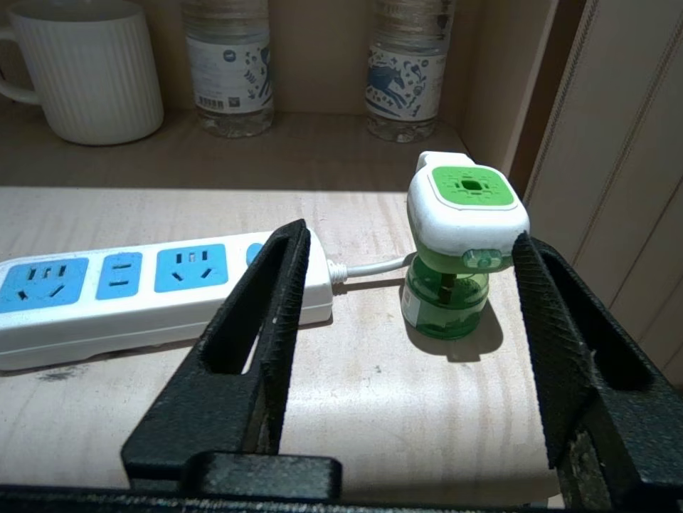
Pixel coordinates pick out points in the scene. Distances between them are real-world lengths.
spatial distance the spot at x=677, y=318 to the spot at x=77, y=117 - 1.02 metres
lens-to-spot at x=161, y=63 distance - 0.43 metres
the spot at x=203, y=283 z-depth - 0.23 metres
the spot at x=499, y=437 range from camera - 0.22 metres
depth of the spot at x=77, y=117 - 0.38 metres
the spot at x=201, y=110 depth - 0.41 metres
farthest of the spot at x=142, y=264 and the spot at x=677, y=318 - The spot at x=677, y=318
